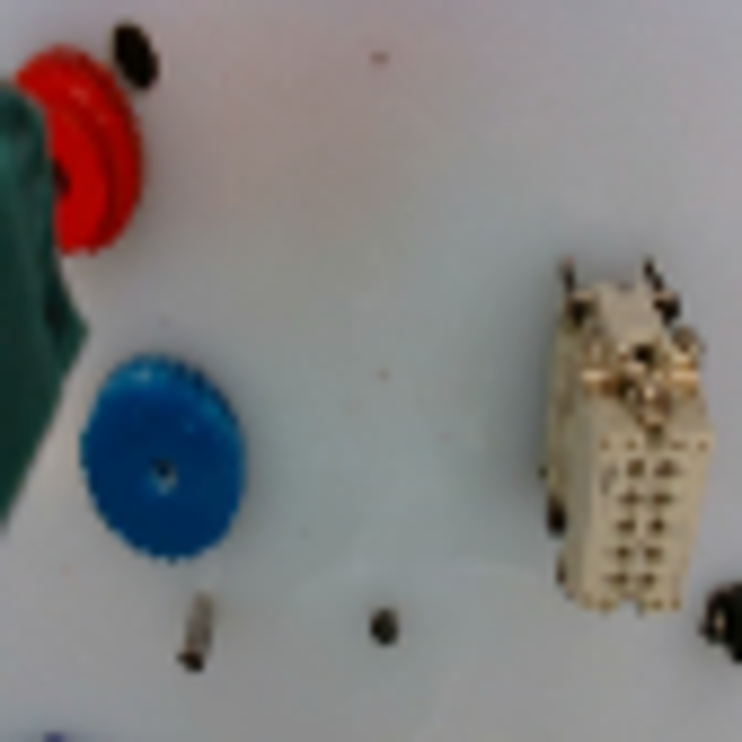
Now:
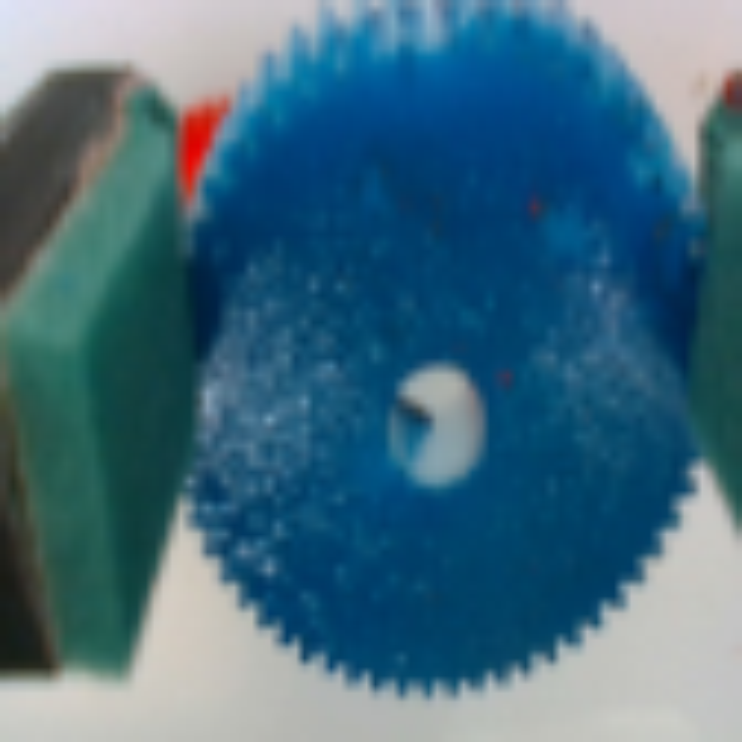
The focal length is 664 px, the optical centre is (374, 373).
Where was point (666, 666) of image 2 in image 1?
out of view
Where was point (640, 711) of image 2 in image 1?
out of view
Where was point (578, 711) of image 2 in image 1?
out of view
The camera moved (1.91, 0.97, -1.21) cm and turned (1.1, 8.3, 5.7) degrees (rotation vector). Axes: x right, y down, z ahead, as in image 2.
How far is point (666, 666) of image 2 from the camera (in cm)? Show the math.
Same point in image 1: out of view, so can't triangulate
Depth ≈ 41.7 cm
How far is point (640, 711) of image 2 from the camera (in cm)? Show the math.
Same point in image 1: out of view, so can't triangulate
Depth ≈ 42.6 cm
